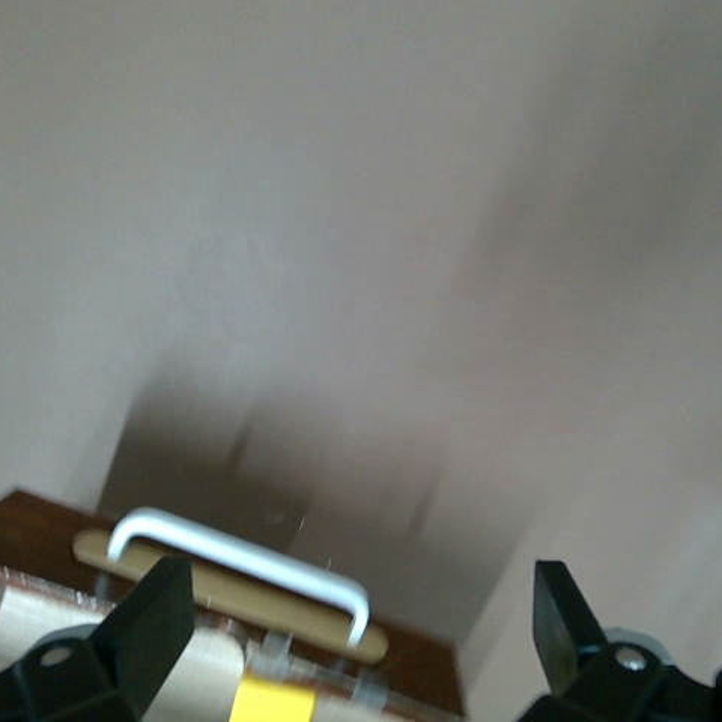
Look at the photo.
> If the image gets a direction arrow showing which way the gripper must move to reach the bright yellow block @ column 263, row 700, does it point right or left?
left
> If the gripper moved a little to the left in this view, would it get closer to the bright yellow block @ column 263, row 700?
yes
